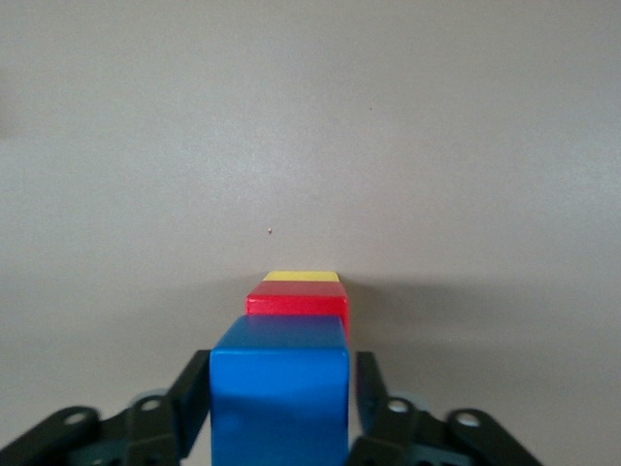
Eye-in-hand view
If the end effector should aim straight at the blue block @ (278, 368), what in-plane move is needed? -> Correction is 0.1 cm to the left and 1.6 cm up.
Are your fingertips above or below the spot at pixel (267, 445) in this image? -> In the image, the fingertips are above the spot at pixel (267, 445).
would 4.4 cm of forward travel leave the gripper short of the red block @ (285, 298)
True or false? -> False.
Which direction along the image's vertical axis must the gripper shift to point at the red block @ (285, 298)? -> In the picture, up.
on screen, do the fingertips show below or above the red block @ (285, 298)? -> The fingertips appear below the red block @ (285, 298) in the photo.
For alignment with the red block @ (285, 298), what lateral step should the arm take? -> Estimate: 0.2 cm to the left.
